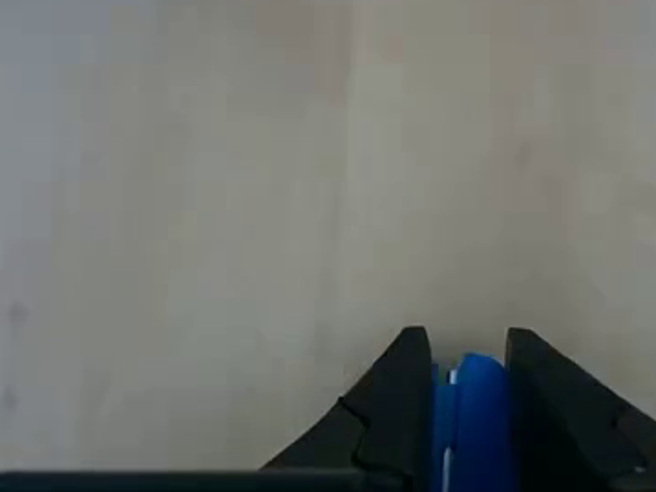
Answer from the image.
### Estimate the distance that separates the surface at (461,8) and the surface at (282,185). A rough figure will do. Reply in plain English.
Measured in 3D, the distance from the surface at (461,8) to the surface at (282,185) is 2 in.

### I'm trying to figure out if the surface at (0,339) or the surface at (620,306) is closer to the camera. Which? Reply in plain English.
Out of the surface at (0,339) and the surface at (620,306), closest to the camera is the surface at (620,306).

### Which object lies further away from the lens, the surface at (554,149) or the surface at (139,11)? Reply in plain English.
Looking at the surface at (554,149) and the surface at (139,11), the one further back is the surface at (139,11).

